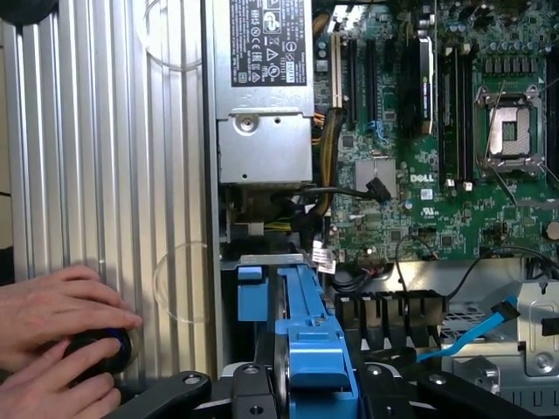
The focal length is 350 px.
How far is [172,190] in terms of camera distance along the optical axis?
0.401m

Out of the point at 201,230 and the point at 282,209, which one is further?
the point at 201,230

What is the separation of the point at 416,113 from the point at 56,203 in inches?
15.92

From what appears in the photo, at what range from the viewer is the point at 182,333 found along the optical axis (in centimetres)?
40.5

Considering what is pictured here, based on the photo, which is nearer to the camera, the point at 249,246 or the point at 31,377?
the point at 249,246

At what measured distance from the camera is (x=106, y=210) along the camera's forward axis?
1.309ft

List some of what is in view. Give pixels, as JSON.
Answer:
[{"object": "blue cable", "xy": [471, 333]}]

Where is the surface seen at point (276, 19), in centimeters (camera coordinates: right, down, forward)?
(-0.2, -13.0, 22.8)

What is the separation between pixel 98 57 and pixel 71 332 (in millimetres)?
304

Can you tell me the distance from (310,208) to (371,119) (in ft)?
0.433

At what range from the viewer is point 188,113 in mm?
398

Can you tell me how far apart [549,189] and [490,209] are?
0.240ft

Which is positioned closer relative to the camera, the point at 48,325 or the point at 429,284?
the point at 48,325

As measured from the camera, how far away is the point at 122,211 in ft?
1.311

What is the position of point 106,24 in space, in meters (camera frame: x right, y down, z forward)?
(-0.200, -0.219, 0.393)

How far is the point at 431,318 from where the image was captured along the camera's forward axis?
313mm

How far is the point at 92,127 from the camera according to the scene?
0.396 metres

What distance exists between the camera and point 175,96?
39.7 cm
